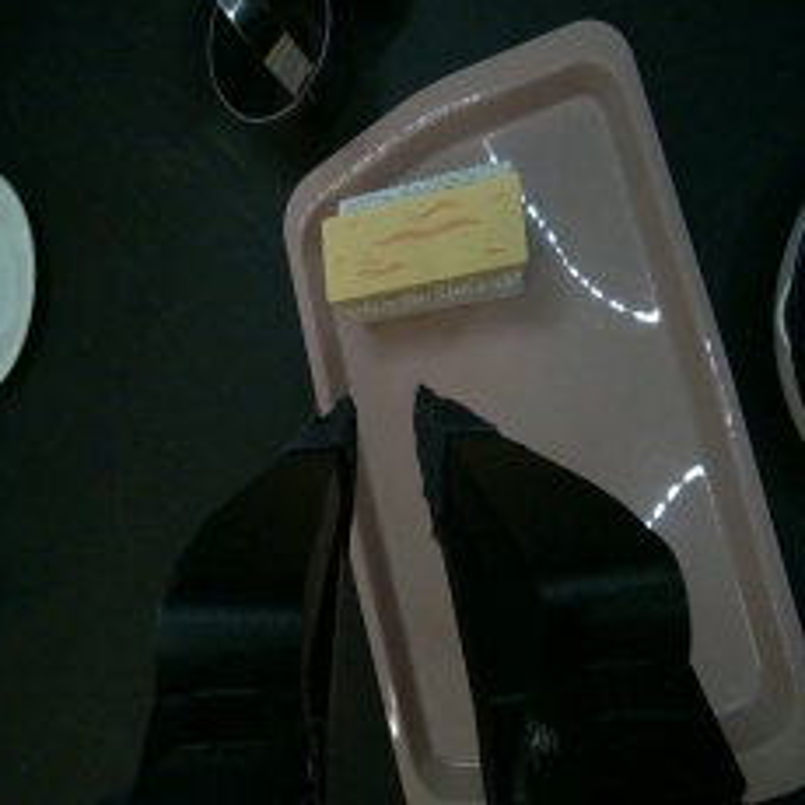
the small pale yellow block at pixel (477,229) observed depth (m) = 0.190
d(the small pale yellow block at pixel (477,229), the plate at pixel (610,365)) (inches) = 2.5
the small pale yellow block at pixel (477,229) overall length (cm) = 7.0
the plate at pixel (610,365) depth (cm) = 20.3
